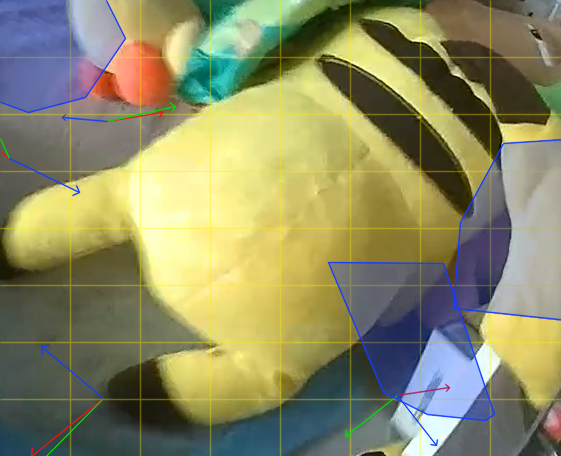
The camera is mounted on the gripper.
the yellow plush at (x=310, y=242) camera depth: 21.4 cm
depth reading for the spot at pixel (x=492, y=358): 24.1 cm
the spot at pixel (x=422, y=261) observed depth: 24.2 cm
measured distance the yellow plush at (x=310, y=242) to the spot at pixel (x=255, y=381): 7.4 cm
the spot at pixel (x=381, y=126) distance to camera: 22.9 cm
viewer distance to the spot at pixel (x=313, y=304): 22.3 cm
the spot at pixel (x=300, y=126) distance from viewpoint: 22.4 cm
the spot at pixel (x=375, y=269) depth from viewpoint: 22.8 cm
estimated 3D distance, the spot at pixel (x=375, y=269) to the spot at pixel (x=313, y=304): 3.1 cm
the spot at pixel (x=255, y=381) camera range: 24.2 cm
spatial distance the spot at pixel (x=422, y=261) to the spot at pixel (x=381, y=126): 6.3 cm
